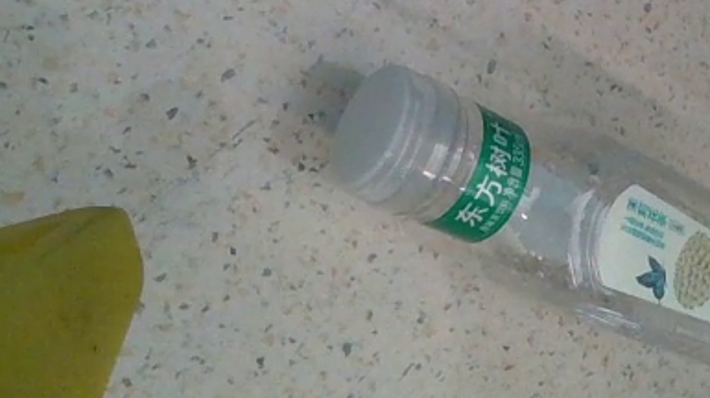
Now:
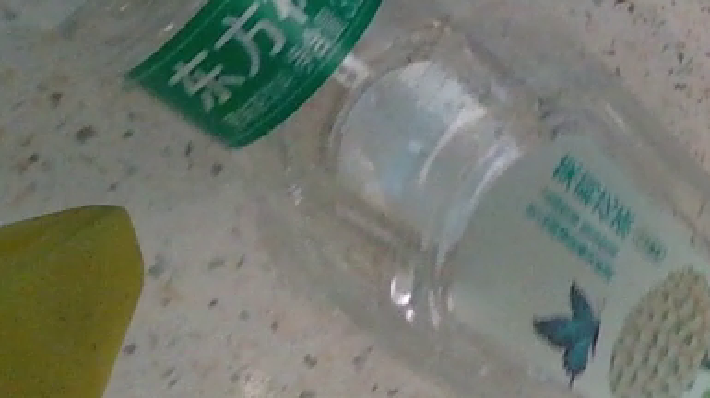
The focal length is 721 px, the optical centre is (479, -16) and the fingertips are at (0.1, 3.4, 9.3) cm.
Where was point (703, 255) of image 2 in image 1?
[702, 223]
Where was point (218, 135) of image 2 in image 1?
[472, 236]
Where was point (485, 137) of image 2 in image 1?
[593, 201]
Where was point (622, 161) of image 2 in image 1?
[654, 190]
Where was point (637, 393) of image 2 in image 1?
[689, 299]
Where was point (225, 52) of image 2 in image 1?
[479, 200]
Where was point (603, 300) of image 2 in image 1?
[663, 259]
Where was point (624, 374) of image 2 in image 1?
[682, 292]
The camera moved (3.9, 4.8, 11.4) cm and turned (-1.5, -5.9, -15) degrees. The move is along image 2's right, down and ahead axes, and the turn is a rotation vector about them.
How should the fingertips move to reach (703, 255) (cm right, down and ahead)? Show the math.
In image 1: (702, 223)
Lens distortion: small, but the shift is too small to rely on once the turn is undone
Depth by eye ≈ 12.0 cm
Right of the camera = (x - centre x) × depth / focal length = (703 - 479) × 12.0 / 721 = 3.7 cm
Down from the camera = (y - centre y) × depth / focal length = (255 - (-16)) × 12.0 / 721 = 4.5 cm
From the fingertips = (right, down, depth) - fingertips = (3.7, 4.5, 12.0) - (0.1, 3.4, 9.3) = (3.6, 1.1, 2.7) cm
If I closed now, would that point be between the fingertips? no
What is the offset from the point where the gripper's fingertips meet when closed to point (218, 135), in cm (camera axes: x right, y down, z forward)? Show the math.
In image 1: (472, 236)
Lens distortion: small
Without the rotation = (472, 236) rotated by (1.5, 5.9, 15) degrees = (483, 214)
Shift in x = 483 - 218 = 265 px
Pixels from centre = 483 - 479 = 4 px
Depth = (focal length × move right - pixels from centre × move ahead) / shift = (721 × 3.9 - 4 × 11.4) / 265 = (2811.9 - 45.6) / 265 = 2766.3 / 265 = 10.4 cm
Right of the camera = (x - centre x) × depth / focal length = (218 - 479) × 10.4 / 721 = -3.8 cm
Down from the camera = (y - centre y) × depth / focal length = (135 - (-16)) × 10.4 / 721 = 2.2 cm
From the fingertips = (right, down, depth) - fingertips = (-3.8, 2.2, 10.4) - (0.1, 3.4, 9.3) = (-3.9, -1.2, 1.1) cm
If I closed now, would that point be between the fingertips? maybe
